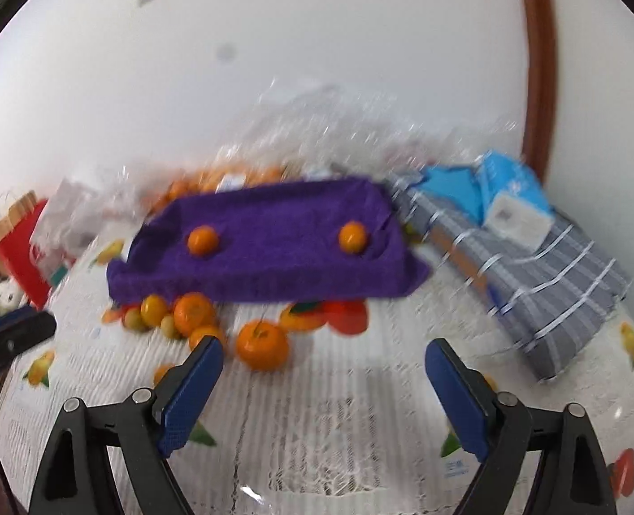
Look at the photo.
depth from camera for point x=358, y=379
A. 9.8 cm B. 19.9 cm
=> B. 19.9 cm
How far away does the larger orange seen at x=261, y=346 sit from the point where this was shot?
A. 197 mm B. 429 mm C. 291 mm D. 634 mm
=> A. 197 mm
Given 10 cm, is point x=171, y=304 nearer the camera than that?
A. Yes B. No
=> B. No
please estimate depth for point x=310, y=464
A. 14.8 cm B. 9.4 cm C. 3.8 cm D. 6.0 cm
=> A. 14.8 cm
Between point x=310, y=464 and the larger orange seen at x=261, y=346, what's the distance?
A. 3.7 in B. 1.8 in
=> A. 3.7 in
